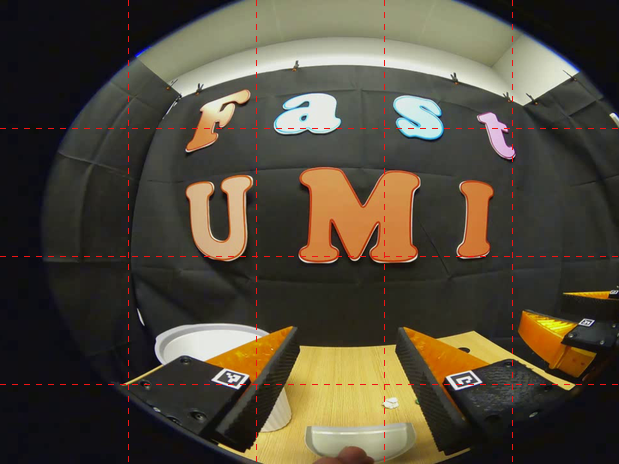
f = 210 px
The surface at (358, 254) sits 61 centimeters from the camera.
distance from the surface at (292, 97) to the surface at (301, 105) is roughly 7 centimeters
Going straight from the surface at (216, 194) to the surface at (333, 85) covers 66 centimeters.
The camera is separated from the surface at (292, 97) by 66 centimeters.
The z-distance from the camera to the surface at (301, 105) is 65 centimeters.
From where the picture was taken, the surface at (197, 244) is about 72 centimeters away.
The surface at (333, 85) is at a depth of 63 centimeters.
